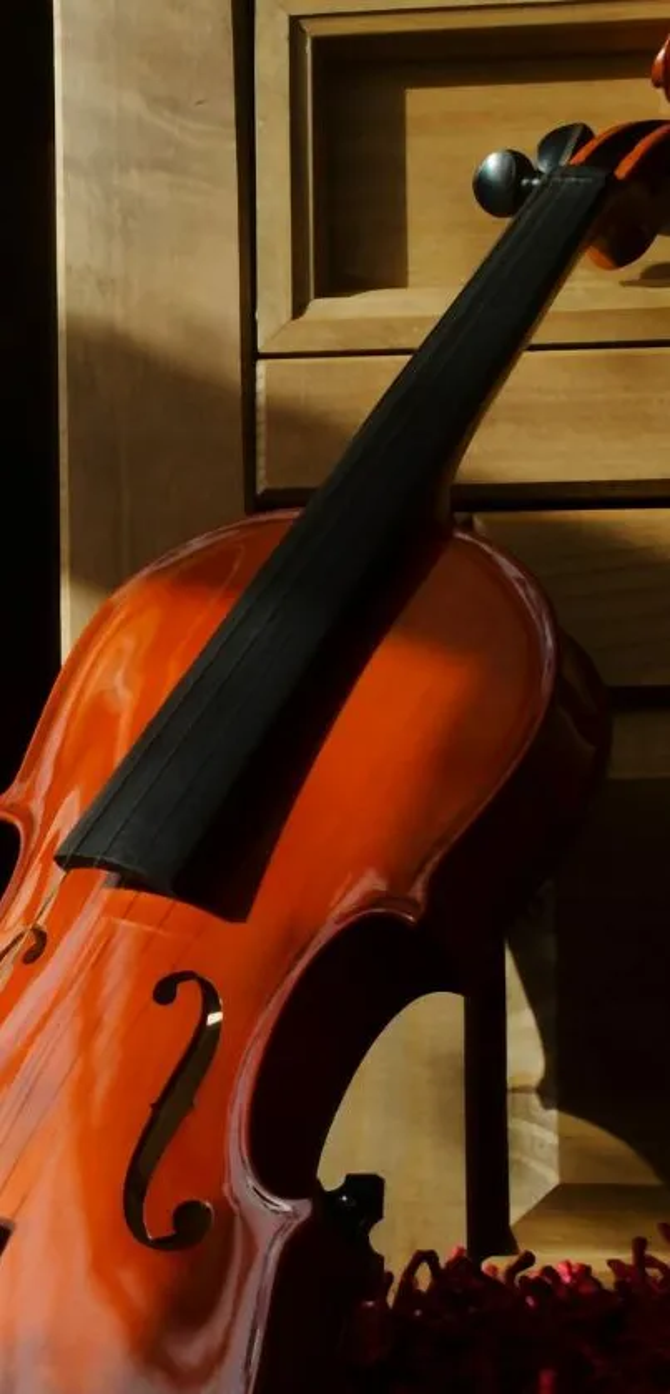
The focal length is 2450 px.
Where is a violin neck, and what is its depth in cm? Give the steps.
Location: (331, 555)
Edge pixels: (112, 869), (596, 171)
Apparent size = √((596 - 112)² + (869 - 171)²) = 849 px
Actual size ≈ 26.0 cm
Distance from the camera = focal length · actual size / apparent size = 2450 · 26.0 / 849 = 75.0 cm
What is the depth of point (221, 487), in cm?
93.0
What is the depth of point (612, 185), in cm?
84.0
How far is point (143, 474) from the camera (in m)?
0.935
